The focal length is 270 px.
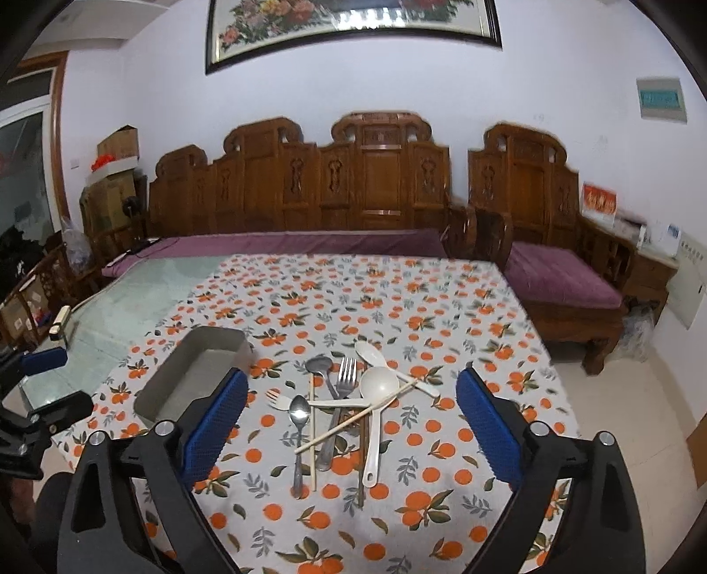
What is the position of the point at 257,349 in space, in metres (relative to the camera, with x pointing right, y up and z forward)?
(-0.170, -0.092, 0.463)

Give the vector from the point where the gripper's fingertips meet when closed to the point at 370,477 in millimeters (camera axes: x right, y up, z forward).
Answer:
(20, -167, 130)

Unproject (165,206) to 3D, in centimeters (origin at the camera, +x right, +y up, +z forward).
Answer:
(-138.4, 67.9, 159.7)

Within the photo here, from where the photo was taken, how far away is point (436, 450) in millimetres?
285

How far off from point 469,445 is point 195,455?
32.4cm

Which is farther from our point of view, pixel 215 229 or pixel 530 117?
pixel 215 229

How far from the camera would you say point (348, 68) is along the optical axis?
109.3 centimetres

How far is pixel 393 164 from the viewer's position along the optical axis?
1.275m

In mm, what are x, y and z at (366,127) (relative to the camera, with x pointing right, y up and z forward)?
(77, 898, 1231)

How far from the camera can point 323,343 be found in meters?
0.474

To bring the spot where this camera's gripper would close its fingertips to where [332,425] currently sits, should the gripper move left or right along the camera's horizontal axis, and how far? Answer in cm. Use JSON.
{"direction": "left", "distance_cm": 2.6}

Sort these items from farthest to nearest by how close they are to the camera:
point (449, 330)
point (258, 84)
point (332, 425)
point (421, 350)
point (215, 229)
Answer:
1. point (215, 229)
2. point (258, 84)
3. point (449, 330)
4. point (421, 350)
5. point (332, 425)

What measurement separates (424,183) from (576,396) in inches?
49.49

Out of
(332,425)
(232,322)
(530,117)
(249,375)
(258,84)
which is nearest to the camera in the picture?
(332,425)

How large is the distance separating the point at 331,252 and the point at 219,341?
2.517 feet

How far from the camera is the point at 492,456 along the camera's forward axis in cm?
7.6

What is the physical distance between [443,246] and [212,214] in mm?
1404

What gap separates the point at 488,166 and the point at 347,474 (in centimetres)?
146.3

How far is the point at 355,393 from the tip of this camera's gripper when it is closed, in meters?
0.268

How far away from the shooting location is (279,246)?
49.01 inches

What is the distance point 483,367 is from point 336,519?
31.6 centimetres

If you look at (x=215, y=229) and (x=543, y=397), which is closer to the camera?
(x=543, y=397)

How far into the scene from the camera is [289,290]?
0.642 metres

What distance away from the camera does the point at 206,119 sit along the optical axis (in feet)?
4.387

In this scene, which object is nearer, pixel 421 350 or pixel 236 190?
pixel 421 350

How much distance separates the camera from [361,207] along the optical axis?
4.492 ft

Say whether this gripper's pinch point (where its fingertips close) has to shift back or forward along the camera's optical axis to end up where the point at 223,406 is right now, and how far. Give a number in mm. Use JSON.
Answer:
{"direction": "back", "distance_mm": 38}
